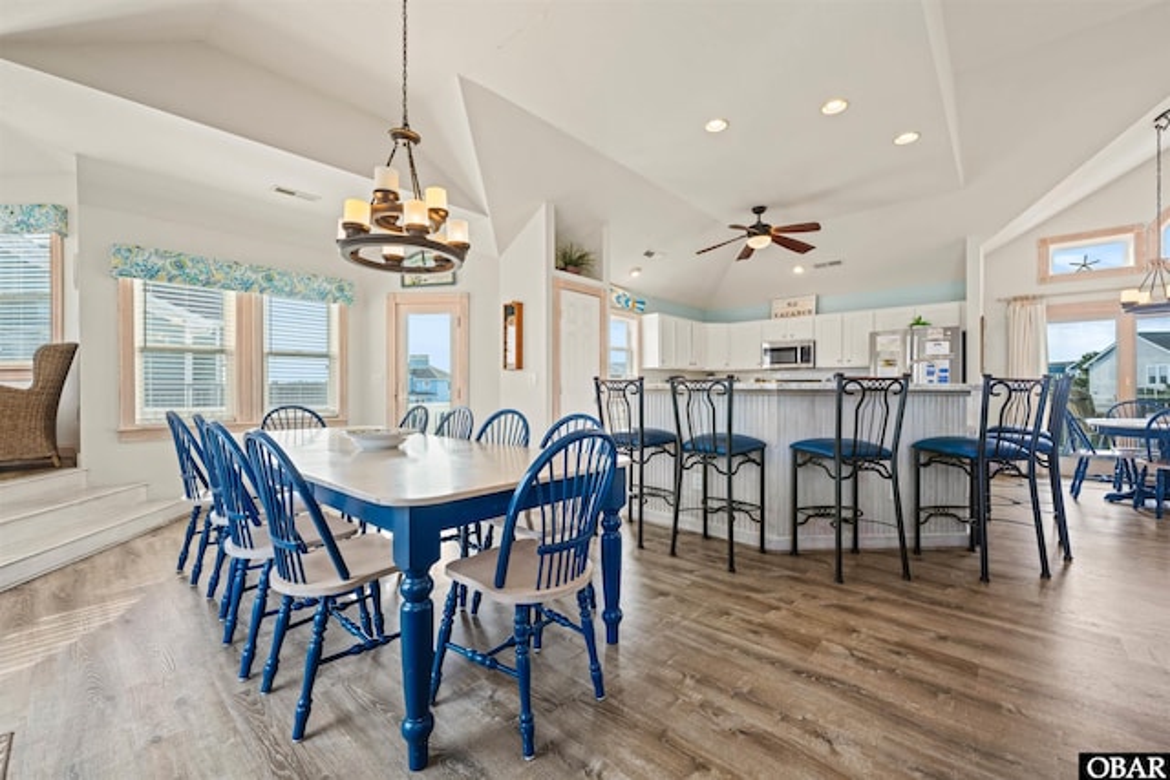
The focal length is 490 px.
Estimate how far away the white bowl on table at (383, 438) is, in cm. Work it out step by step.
Opposite edges: (345, 433), (413, 433)
Actual size ≈ 34.6 cm
Apparent size = 413 − 345 = 68 px
Distance from the camera = focal length × actual size ÷ apparent size = 490 × 34.6 ÷ 68 = 249.3 cm
